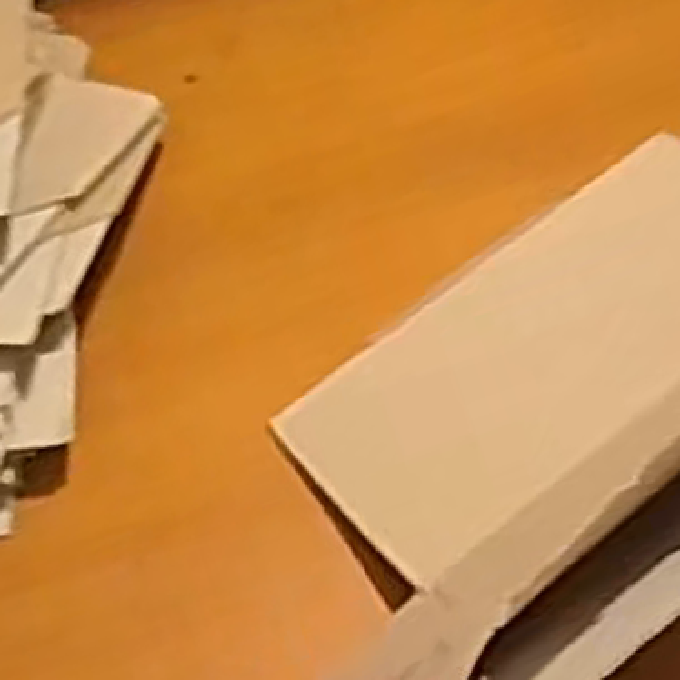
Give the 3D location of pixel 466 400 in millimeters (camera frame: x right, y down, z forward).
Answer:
(60, 29, 686)

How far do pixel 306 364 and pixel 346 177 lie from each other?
0.418 ft

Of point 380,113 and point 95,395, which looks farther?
point 380,113

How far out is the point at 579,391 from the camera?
0.663 meters

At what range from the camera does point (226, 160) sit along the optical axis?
0.832 m

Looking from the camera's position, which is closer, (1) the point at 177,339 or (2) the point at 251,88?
(1) the point at 177,339

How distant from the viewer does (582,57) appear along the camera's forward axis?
0.861 m

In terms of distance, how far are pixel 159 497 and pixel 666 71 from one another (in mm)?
393

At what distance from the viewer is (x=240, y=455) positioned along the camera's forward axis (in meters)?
0.729

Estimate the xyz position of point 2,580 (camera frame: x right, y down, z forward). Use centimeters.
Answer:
(-15.9, 11.4, 68.9)

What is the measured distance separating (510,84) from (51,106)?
271mm

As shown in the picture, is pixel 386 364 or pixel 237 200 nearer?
pixel 386 364

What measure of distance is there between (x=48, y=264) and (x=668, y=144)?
1.074 ft

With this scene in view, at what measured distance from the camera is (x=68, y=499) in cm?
71.4

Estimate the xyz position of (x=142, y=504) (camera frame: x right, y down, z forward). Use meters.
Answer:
(-0.097, 0.081, 0.714)

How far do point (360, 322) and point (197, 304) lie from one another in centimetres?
8.9

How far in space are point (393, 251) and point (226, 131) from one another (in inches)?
4.93

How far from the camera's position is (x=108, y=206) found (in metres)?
0.756

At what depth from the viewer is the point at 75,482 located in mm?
719

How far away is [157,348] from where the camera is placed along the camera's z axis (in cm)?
76.6

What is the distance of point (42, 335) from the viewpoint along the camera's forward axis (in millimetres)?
713
